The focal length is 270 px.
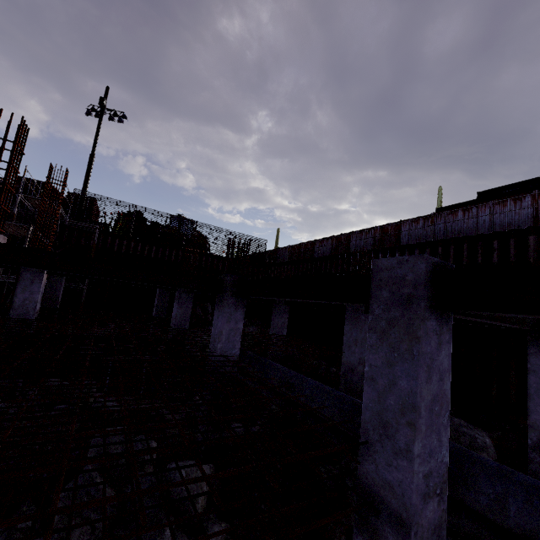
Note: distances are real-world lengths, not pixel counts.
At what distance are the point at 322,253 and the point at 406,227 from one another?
7.27 meters

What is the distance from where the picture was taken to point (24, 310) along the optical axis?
8609mm

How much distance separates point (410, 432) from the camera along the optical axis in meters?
2.51

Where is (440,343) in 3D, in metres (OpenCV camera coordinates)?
(1.75, 0.76, 2.77)

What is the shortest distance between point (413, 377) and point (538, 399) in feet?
16.6

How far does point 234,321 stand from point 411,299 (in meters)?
4.96

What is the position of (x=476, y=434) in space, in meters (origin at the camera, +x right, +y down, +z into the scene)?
(5.26, 4.19, 6.89)

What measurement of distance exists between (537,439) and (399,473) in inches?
199

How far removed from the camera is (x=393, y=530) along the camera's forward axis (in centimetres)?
248

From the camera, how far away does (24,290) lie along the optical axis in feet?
28.3

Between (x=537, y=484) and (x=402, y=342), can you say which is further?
(x=537, y=484)

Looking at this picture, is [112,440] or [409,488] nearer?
[409,488]

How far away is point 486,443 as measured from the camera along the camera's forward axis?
262 inches

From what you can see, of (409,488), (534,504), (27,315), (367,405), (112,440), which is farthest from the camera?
(27,315)

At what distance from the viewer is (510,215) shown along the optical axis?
12.1 meters

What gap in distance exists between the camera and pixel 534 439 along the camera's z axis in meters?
5.29

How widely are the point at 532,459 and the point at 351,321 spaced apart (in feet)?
17.1

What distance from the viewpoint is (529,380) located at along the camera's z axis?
5.50m

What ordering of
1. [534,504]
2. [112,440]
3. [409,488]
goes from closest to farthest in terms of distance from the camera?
1. [409,488]
2. [534,504]
3. [112,440]

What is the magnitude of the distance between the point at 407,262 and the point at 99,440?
21.5ft

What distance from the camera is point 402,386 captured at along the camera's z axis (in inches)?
104

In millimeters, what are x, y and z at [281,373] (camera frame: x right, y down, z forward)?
(328, 2973, 7766)

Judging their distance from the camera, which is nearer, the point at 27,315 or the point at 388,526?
the point at 388,526
